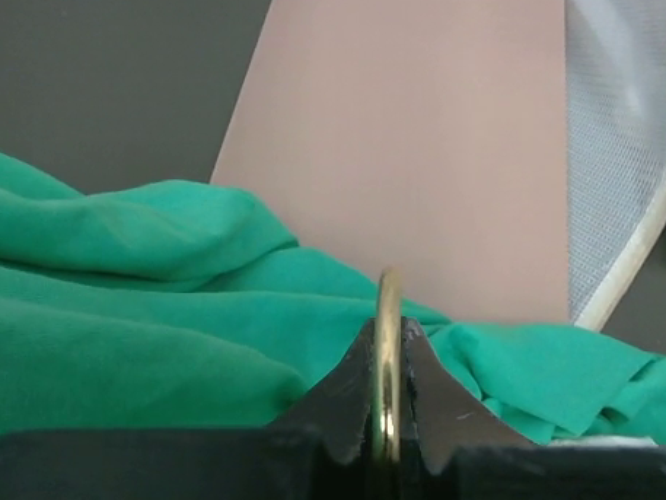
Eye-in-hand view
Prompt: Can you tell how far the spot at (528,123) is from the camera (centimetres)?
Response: Approximately 39.0 centimetres.

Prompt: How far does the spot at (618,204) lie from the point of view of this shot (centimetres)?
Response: Approximately 37.1 centimetres.

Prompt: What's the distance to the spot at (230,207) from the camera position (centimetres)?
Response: Approximately 29.3 centimetres.

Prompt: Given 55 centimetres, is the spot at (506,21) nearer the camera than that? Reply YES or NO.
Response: YES.

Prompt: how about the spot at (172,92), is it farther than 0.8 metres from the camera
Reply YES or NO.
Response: NO.

